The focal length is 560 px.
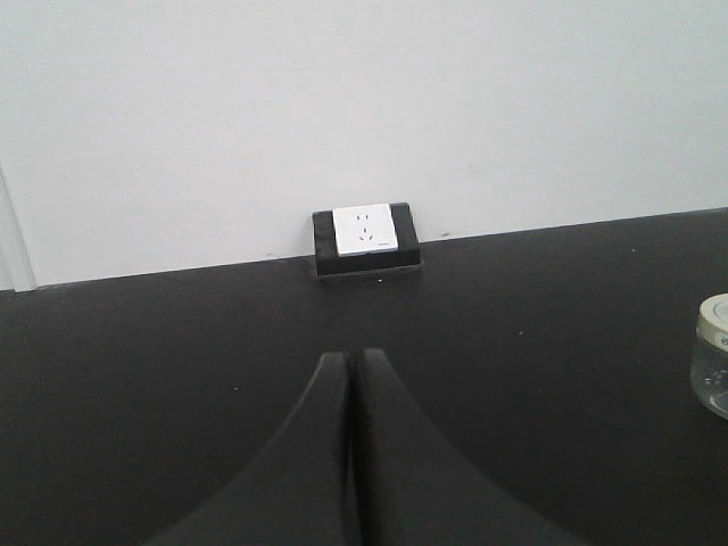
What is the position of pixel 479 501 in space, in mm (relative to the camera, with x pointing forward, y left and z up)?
(67, -15, -30)

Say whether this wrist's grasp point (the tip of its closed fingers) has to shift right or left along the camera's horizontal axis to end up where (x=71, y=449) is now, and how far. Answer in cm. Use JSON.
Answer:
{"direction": "left", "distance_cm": 23.4}

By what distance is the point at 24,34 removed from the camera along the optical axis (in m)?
0.724

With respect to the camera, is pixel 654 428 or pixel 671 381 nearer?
pixel 654 428

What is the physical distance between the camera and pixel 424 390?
0.504m

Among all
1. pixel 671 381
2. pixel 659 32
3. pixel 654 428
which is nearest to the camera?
pixel 654 428

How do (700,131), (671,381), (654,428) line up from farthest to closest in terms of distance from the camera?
(700,131), (671,381), (654,428)

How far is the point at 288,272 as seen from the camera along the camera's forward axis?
0.791 meters

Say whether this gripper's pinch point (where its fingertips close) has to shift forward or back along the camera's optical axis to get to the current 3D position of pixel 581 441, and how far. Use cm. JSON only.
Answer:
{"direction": "forward", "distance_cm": 30.5}

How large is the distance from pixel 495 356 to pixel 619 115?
0.471 meters

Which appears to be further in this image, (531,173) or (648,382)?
(531,173)

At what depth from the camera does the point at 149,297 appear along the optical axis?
29.73 inches

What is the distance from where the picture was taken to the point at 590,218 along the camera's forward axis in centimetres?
87.0

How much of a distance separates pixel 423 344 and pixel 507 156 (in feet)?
1.223

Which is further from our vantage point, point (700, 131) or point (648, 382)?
point (700, 131)

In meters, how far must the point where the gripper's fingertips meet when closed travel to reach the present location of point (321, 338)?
0.496

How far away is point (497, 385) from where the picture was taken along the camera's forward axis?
0.503 m

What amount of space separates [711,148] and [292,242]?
0.640 metres

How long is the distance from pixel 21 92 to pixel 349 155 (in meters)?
0.442

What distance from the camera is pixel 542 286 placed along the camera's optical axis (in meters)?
0.680

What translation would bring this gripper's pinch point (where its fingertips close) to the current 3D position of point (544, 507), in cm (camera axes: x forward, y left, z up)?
(25.1, -12.5, -14.0)

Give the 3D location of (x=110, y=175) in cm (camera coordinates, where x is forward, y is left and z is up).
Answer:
(79.1, 33.8, 10.2)

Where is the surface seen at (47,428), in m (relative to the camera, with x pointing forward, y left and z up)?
(0.503, 0.271, -0.159)

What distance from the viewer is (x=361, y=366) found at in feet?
0.356

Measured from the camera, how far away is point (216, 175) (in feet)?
2.634

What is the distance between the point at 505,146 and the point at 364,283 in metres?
0.297
